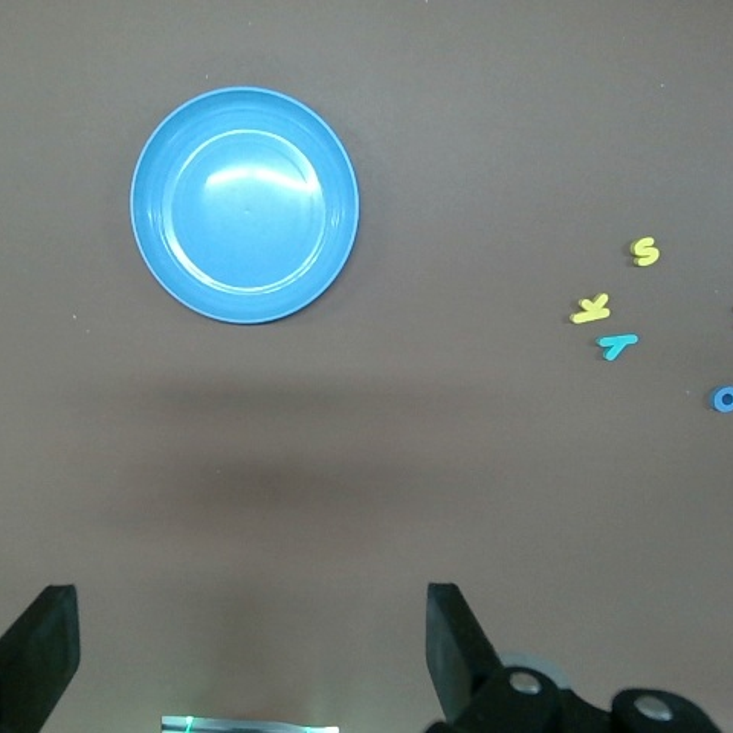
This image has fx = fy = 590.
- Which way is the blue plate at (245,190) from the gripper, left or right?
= left
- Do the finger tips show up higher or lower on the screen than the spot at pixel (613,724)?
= higher
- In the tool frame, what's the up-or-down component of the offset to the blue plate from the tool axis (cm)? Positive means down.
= -19.2
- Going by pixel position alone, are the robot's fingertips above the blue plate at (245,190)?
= no
